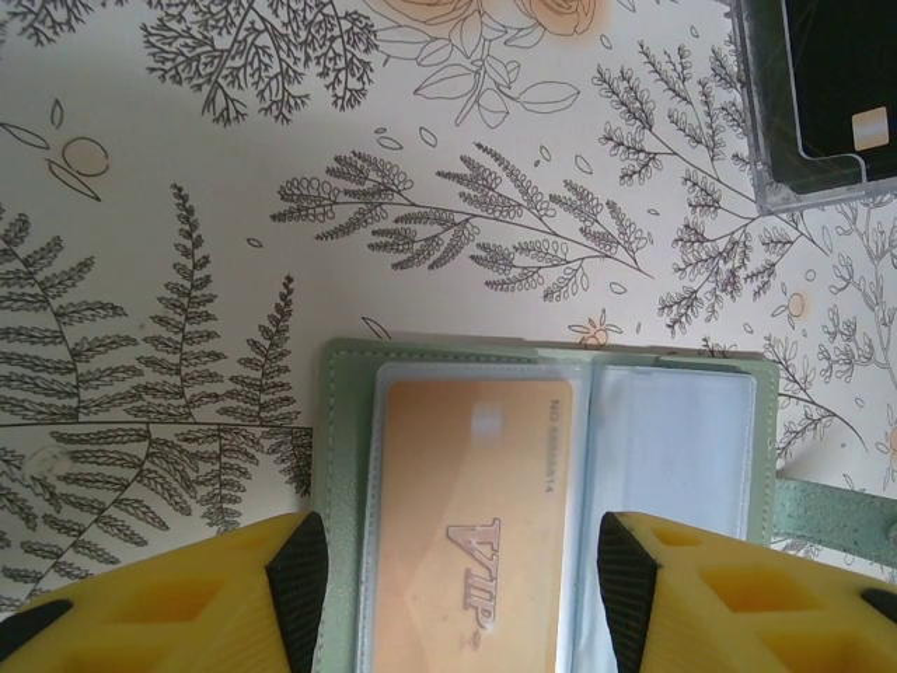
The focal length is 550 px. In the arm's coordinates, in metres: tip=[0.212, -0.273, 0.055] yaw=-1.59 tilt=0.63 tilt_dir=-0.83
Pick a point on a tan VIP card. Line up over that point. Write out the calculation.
Tan VIP card: pixel (474, 449)
Spot straight below the gripper: (388, 483)
Offset right in the picture ≈ 0.023 m
Offset up in the picture ≈ 0.004 m
Picture right, in the arm's axes = (cos(yaw), sin(yaw)) = (cos(-1.59), sin(-1.59)) = (-0.019, -1.000)
Picture up, in the arm's axes = (-sin(yaw), cos(yaw)) = (1.000, -0.019)
Move = offset right × picture right + offset up × picture up = 0.023 × (-0.019, -1.000) + 0.004 × (1.000, -0.019) = (0.004, -0.023) m
Goal = tip + move = (0.212, -0.273) + (0.004, -0.023) = (0.216, -0.296) m
Length of the move = √(0.004² + (-0.023)²) = 0.023 m
Lined up already (within 0.02 m)? 0.023 ≥ 0.02, so no
